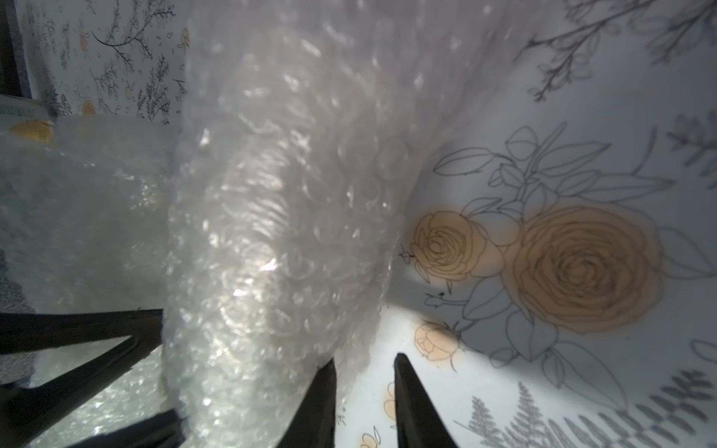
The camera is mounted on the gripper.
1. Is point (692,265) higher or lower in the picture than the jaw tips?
higher
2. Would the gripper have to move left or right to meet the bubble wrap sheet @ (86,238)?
left
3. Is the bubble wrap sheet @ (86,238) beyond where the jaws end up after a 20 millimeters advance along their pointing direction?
yep
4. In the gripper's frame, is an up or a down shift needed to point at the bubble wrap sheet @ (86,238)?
up
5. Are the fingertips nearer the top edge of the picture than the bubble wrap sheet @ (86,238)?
nope
